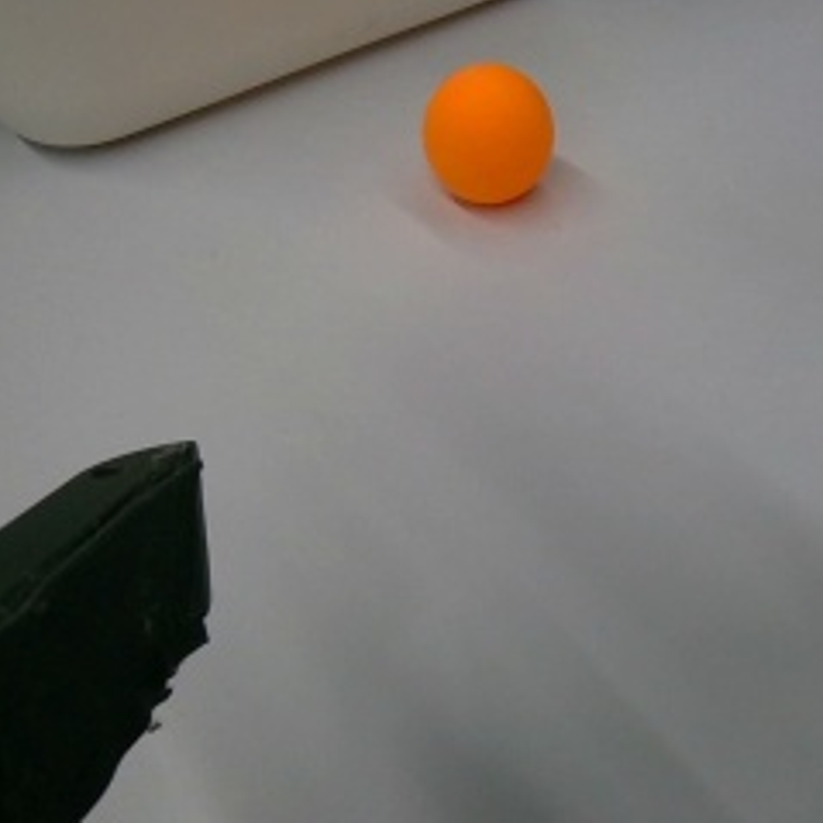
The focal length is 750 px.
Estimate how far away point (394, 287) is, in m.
0.212
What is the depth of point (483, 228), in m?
0.228
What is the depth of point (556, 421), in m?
0.180
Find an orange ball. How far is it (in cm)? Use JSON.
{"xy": [487, 111], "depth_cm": 21.2}
